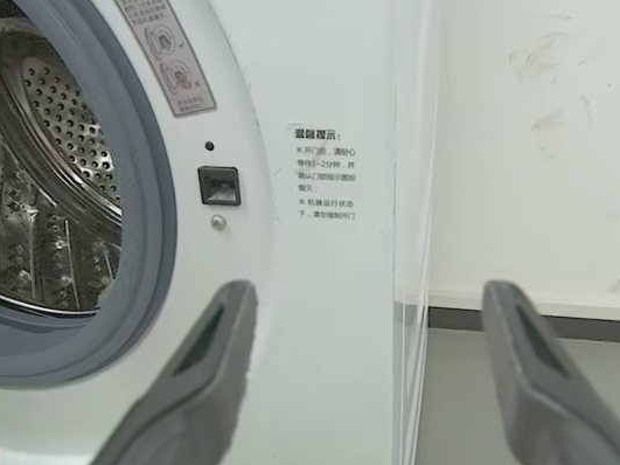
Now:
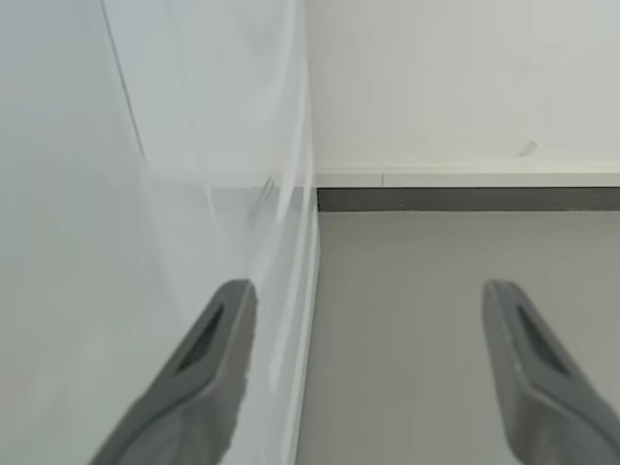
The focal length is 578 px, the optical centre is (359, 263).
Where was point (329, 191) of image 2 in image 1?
[439, 310]
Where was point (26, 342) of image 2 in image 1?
[283, 411]
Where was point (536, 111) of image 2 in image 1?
out of view
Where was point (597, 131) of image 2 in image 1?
out of view
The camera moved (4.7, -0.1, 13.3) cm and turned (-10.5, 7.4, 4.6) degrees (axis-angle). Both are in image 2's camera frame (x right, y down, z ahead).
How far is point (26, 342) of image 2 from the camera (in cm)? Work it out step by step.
Match in image 1: (283, 411)
Lens distortion: small
Without the rotation = (283, 411) rotated by (10.5, -7.4, -4.6) degrees = (217, 313)
Parallax in x = 217 - 26 = 191 px
Pixels from centre = 217 - 359 = -142 px
Depth = (focal length * move right - pixels from centre * move ahead) / parallax = (578 * 4.7 - (-142) * 13.3) / 191 = (2716.6 - (-1888.6)) / 191 = 4605.2 / 191 = 24.1 cm
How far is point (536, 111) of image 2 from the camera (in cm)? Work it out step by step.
Match in image 1: out of view, so can't triangulate
Depth by eye: about 78.2 cm
